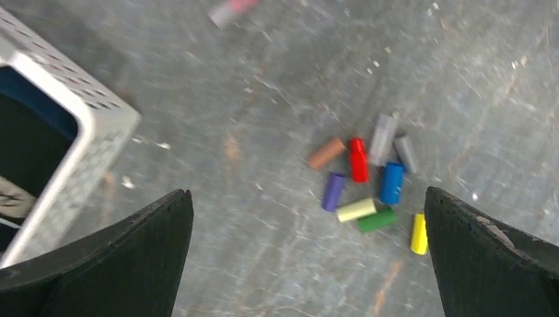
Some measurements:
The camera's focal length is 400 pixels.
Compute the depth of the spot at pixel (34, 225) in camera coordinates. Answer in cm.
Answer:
~27.7 cm
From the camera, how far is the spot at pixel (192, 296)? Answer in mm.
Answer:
~363 mm
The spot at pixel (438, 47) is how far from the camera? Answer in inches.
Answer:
~11.4 in
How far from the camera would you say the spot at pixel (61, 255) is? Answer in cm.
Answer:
~9.2 cm
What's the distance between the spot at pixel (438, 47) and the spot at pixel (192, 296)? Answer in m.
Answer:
~0.294 m
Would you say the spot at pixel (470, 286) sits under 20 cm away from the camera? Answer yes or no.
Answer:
yes
